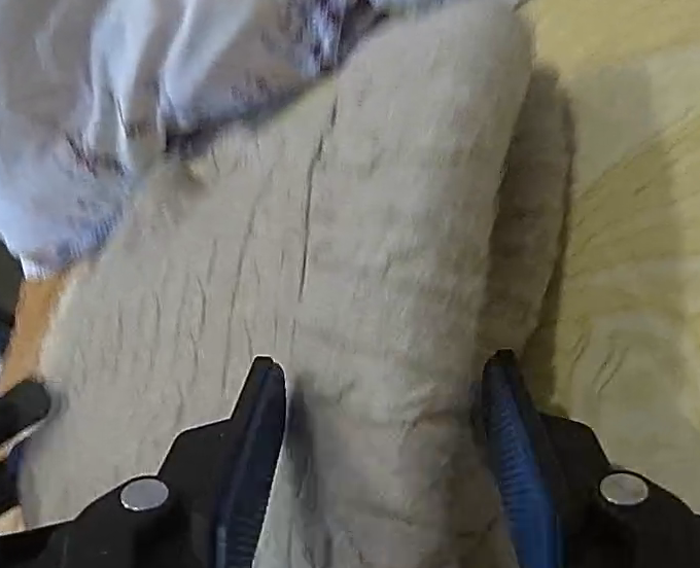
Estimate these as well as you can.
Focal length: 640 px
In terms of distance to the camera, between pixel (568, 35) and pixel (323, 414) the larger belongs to pixel (568, 35).
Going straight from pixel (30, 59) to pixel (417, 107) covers twelve inches.
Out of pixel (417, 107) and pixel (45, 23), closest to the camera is pixel (417, 107).
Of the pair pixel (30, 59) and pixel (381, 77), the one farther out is pixel (30, 59).
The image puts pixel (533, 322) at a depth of six inches.
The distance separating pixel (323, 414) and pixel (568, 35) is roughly six inches.
